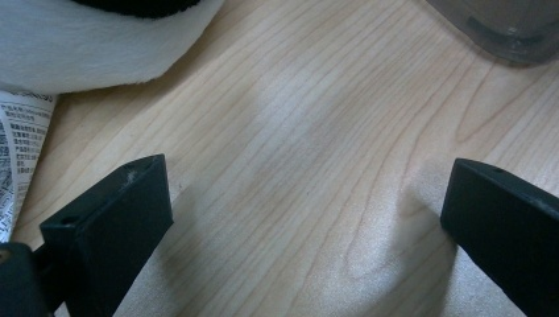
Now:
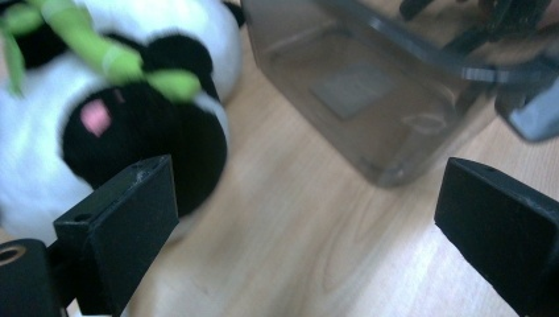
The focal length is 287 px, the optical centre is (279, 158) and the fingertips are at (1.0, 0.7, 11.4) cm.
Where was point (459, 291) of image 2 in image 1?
out of view
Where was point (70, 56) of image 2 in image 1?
out of view
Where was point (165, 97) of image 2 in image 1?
out of view
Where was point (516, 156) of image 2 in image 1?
out of view
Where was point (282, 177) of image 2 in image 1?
[329, 36]
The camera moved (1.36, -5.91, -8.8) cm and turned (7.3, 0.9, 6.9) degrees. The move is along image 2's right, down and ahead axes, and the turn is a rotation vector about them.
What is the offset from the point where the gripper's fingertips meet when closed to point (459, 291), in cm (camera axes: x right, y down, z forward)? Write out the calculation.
In image 1: out of view, so can't triangulate
Depth by eye ≈ 18.1 cm
Right of the camera = (x − centre x) × depth ÷ focal length = (459 − 279) × 18.1 ÷ 287 = 11.4 cm
Down from the camera = (y − centre y) × depth ÷ focal length = (291 − 158) × 18.1 ÷ 287 = 8.4 cm
Offset = (right, down, depth) − fingertips = (11.4, 8.4, 18.1) − (1.0, 0.7, 11.4) = (10.4, 7.7, 6.7) cm
Would the fingertips close on that exact spot? no
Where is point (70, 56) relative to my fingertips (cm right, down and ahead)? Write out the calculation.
In image 1: out of view, so can't triangulate
Depth by eye ≈ 16.3 cm
Right of the camera ≈ -12.0 cm
Down from the camera ≈ -5.9 cm
Offset = (right, down, depth) − fingertips = (-12.0, -5.9, 16.3) − (1.0, 0.7, 11.4) = (-13.0, -6.6, 4.9) cm
Would the fingertips close on that exact spot? no
